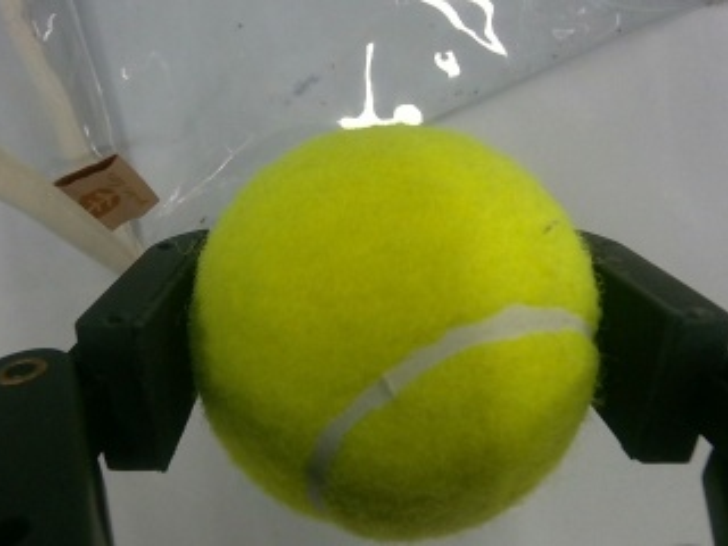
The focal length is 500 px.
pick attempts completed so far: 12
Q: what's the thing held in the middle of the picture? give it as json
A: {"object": "tennis ball"}
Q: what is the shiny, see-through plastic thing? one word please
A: bag
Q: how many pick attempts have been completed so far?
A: 12 pick attempts
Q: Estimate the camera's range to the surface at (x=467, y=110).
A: The surface at (x=467, y=110) lies at roughly 186 millimetres from the camera.
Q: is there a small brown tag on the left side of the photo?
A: yes, there's a small brown tag over on the left.
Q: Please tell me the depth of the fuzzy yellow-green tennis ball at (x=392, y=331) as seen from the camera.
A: The distance from the camera to the fuzzy yellow-green tennis ball at (x=392, y=331) comes out to 65 millimetres.
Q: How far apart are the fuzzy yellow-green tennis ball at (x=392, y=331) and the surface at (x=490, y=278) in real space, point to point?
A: The direct distance between the fuzzy yellow-green tennis ball at (x=392, y=331) and the surface at (x=490, y=278) works out to 15 millimetres.
